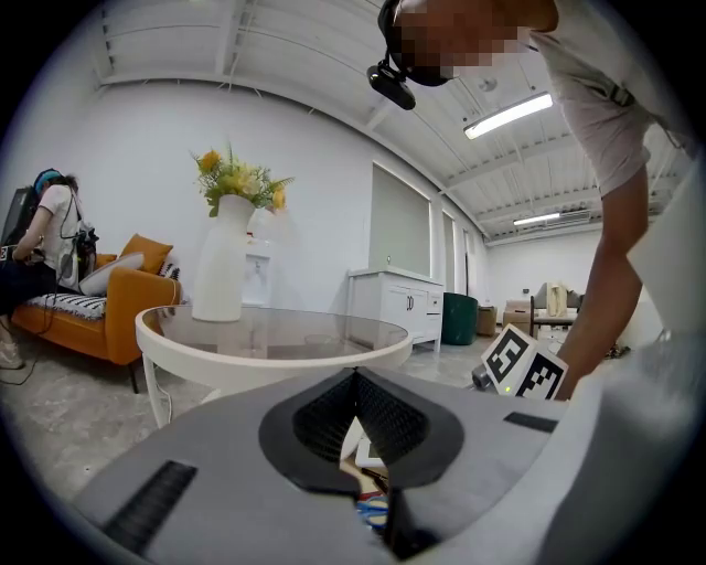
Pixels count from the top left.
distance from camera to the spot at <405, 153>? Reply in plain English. Along the camera's viewing axis, the spot at <405, 153> is 2.12 m out.
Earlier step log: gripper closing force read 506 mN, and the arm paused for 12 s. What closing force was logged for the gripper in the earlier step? 506 mN
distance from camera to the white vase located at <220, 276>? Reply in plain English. The z-distance from the camera to the white vase located at <220, 276> is 0.24 m.
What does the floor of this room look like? It is a grey floor with a mottled, concrete-like look.
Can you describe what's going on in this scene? A fisheye view shows a bright room with a round table holding a vase of yellow flowers, and an orange sofa with a person on it at the left. Another person wearing a head-mounted device leans in at the upper right, near a device with black-and-white square markers. A white cabinet and a dark green bin stand farther back.
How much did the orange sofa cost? The photo can't show that.
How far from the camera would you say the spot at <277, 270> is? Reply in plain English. The spot at <277, 270> appears at a camera distance of 1.31 m.
